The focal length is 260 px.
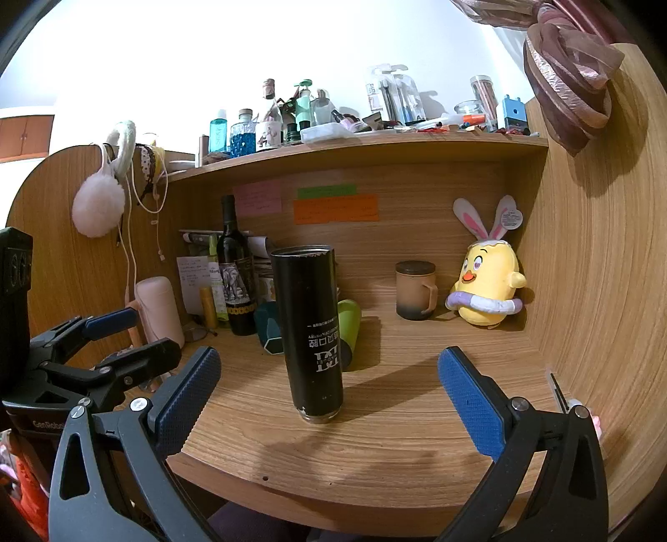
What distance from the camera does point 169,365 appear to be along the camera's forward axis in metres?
0.118

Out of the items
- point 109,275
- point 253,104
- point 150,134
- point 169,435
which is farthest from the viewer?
point 253,104

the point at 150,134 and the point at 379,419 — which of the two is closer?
the point at 379,419

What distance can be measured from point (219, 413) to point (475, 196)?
2.137 feet

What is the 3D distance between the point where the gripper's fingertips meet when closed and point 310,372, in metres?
0.139

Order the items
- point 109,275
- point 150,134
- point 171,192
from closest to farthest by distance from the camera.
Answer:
point 109,275
point 150,134
point 171,192

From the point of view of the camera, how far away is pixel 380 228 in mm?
587

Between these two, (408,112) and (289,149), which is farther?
(408,112)

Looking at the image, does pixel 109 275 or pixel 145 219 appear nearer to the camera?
pixel 109 275

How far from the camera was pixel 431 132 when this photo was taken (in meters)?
0.315

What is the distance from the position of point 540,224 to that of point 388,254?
355mm

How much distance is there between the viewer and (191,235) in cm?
54.3

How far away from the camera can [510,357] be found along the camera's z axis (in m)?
0.343

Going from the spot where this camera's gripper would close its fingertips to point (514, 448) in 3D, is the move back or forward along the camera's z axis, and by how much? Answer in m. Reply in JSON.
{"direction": "back", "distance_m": 0.085}

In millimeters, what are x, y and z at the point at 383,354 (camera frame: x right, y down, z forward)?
(94, 134, 427)

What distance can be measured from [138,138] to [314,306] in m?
0.540

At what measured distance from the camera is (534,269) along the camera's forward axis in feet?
1.218

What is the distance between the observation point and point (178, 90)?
602mm

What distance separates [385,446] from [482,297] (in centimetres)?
31.3

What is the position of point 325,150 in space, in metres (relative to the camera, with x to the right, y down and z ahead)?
(-0.005, -0.198, 0.370)

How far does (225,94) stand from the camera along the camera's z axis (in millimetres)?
578

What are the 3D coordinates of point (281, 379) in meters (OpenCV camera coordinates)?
(-0.075, 0.160, 0.375)

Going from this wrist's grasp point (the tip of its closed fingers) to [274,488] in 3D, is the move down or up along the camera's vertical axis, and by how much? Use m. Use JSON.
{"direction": "down", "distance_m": 0.172}

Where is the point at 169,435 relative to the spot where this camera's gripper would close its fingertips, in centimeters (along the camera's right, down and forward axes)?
(-5.3, 1.5, -6.9)

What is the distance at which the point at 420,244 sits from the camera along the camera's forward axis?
574mm

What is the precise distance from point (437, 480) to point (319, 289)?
226mm

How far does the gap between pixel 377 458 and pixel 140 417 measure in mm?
245
